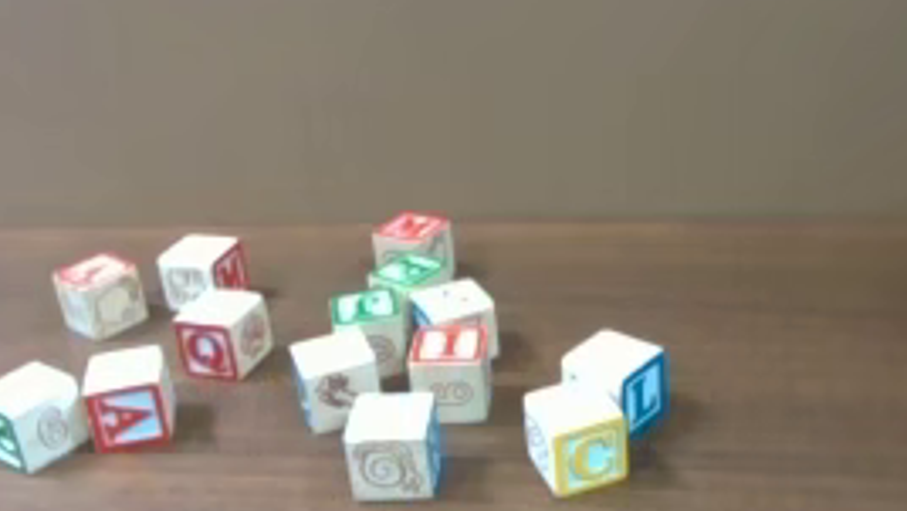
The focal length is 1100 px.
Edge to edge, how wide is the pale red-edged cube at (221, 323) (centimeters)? About 4.1 centimeters across.
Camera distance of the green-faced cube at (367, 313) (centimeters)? I'd estimate 48.5 centimeters.
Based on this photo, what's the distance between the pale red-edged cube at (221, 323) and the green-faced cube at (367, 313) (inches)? Looks like 2.6 inches.
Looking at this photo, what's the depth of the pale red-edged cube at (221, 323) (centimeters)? 48.7 centimeters from the camera.
